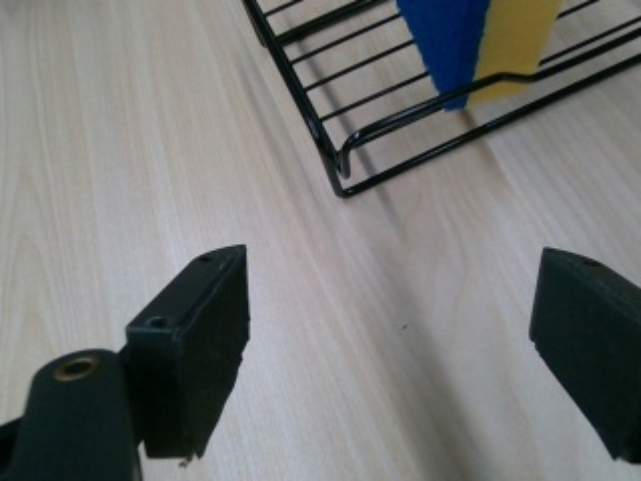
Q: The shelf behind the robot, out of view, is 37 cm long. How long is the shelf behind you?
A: 37 cm
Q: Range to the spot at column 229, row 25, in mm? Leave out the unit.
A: 261
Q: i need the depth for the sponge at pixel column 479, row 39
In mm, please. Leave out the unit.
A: 131
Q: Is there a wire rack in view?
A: Yes, there is a wire rack in view.
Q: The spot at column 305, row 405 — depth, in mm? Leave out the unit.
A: 166
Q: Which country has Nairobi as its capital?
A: Kenya
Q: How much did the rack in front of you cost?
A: Can't tell from the photo.
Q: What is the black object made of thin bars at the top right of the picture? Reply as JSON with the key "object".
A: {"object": "wire rack"}
